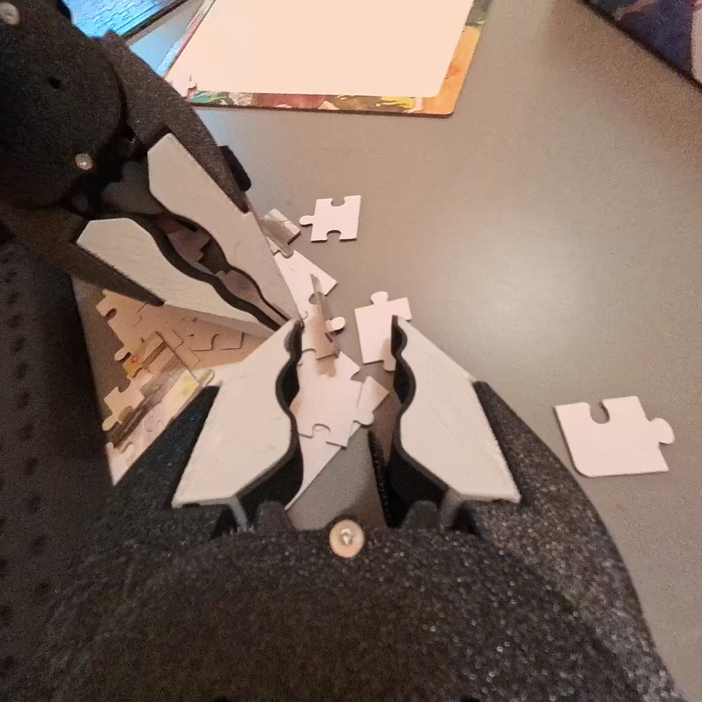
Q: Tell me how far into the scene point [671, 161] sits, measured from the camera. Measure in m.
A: 0.163 metres
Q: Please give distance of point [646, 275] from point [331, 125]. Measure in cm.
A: 22.7 centimetres
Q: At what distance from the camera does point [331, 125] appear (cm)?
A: 22.6 centimetres
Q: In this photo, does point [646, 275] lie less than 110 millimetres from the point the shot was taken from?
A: Nope
